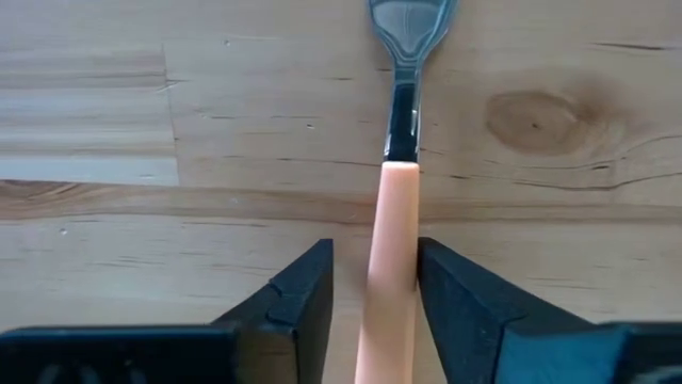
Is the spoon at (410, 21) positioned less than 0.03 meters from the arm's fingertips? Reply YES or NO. NO.
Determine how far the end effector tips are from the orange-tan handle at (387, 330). About 0.9 inches.
